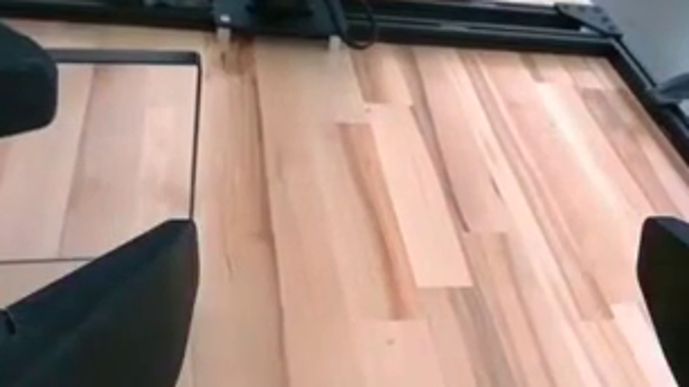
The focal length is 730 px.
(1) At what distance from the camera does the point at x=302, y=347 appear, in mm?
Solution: 451 mm.
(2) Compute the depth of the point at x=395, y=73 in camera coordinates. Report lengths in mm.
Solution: 687 mm.
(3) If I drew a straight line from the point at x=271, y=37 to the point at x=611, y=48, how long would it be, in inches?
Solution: 14.6 in.
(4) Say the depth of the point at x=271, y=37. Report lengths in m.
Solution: 0.695 m.
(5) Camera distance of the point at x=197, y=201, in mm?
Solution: 522 mm.
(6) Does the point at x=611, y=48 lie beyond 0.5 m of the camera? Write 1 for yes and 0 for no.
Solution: 1
